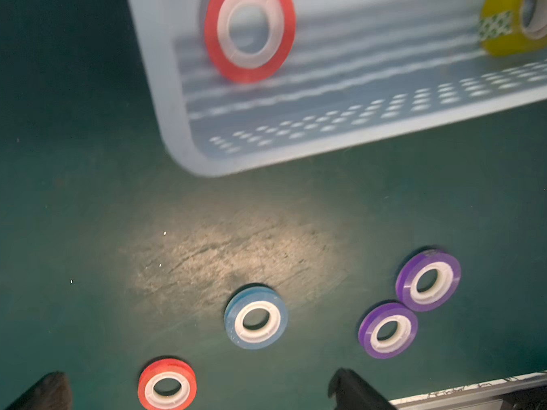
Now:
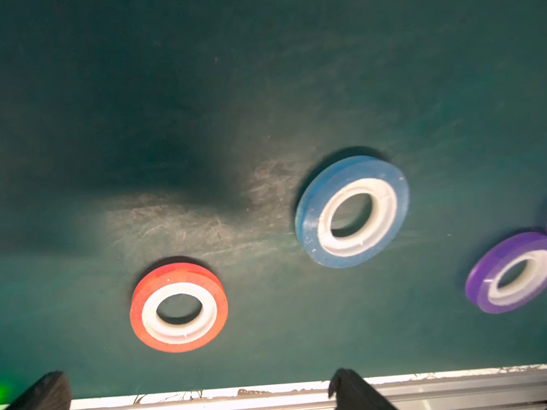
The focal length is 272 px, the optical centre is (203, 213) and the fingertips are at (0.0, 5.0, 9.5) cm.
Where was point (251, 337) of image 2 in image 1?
[219, 397]
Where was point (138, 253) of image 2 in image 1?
[138, 357]
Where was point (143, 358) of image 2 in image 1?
out of view
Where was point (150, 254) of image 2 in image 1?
[144, 357]
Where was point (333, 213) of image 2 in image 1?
[242, 321]
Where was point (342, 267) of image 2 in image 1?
[260, 347]
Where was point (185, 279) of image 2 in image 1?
[166, 369]
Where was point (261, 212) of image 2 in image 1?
[203, 325]
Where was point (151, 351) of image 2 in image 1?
out of view
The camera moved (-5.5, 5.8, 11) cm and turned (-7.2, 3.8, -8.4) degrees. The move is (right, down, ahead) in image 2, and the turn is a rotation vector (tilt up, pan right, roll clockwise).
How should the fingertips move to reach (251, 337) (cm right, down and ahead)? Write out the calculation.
Match in image 1: (219, 397)
Lens distortion: small
Without the rotation = (219, 397) rotated by (7.2, -3.8, 8.4) degrees = (178, 350)
Parallax in x = 178 - 251 = -73 px
Pixels from centre = 178 - 203 = -25 px
Depth = (focal length × move right - pixels from centre × move ahead) / parallax = (272 × (-5.5) - (-25) × 11) / (-73) = (-1496 - (-275)) / (-73) = -1221 / (-73) = 16.7 cm
Right of the camera ≈ 3.0 cm
Down from the camera ≈ 7.1 cm
From the fingertips = (right, down, depth) - fingertips = (3.0, 7.1, 16.7) - (0.0, 5.0, 9.5) = (3.0, 2.1, 7.2) cm
Between the fingers? no
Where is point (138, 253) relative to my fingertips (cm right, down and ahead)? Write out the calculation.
Match in image 1: (138, 357)
Lens distortion: small, but non-square pixels can throw off triangulation
Depth ≈ 13.4 cm
Right of the camera ≈ -3.2 cm
Down from the camera ≈ 1.8 cm
From the fingertips = (right, down, depth) - fingertips = (-3.2, 1.8, 13.4) - (0.0, 5.0, 9.5) = (-3.2, -3.2, 3.9) cm
Between the fingers? no
